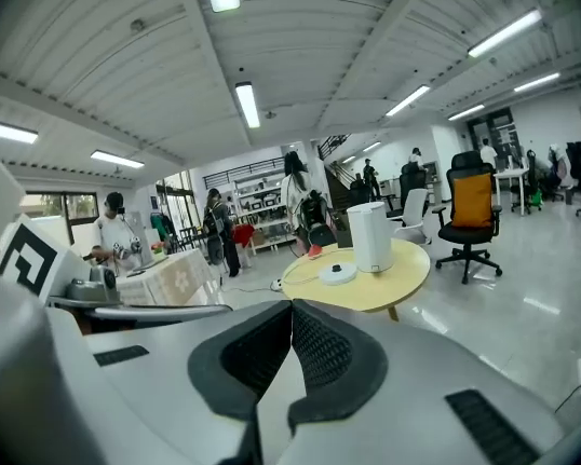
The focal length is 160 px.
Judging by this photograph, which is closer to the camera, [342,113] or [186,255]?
[186,255]

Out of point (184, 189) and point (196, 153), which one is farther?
point (184, 189)

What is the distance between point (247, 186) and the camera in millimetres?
3807

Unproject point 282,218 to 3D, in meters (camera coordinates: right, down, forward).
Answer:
(-0.195, -0.335, 3.870)

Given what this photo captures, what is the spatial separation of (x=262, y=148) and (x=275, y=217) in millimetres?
1791

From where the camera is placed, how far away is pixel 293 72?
170.8 cm

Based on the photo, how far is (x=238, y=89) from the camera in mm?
1465

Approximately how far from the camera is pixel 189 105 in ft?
5.805

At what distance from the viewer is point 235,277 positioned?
2640 millimetres

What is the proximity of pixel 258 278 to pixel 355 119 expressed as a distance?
172.89 inches

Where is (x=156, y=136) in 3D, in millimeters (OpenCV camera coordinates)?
(-2468, -1694, 2166)

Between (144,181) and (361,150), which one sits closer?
(144,181)

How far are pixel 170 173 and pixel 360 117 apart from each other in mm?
5196

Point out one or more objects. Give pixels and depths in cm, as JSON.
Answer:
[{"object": "kettle", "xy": [370, 236], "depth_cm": 46.8}]

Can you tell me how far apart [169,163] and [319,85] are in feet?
11.897

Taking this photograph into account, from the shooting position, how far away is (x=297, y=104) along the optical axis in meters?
2.461

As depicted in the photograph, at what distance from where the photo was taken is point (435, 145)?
10.153 feet

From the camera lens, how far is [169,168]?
338.0cm
